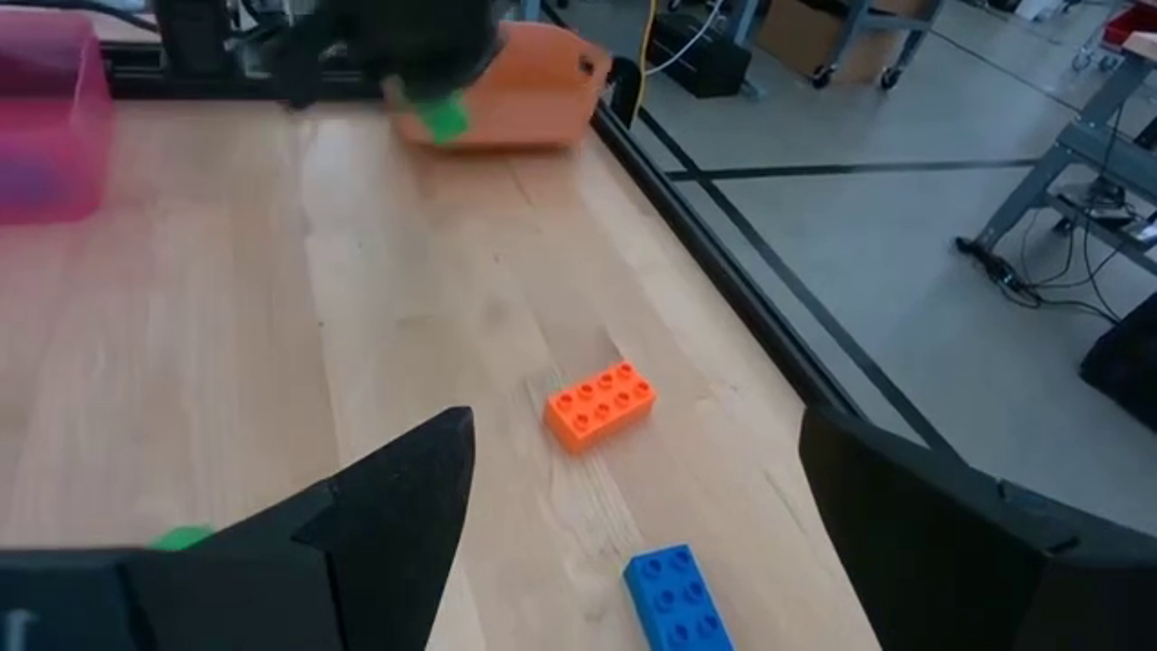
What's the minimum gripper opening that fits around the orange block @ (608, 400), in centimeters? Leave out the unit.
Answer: 3.4
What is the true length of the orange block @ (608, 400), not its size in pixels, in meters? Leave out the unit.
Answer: 0.065
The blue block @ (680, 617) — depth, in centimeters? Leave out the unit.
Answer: 26.6
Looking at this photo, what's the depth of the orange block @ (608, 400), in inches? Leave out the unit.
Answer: 13.7
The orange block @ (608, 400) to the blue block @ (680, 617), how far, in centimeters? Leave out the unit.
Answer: 12.4
